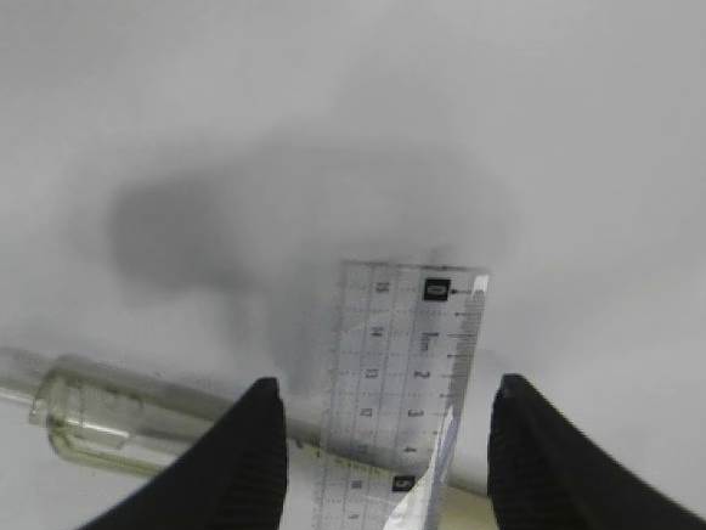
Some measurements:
The ruler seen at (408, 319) closer than 3.9 centimetres to the fingertips? True or false?
true
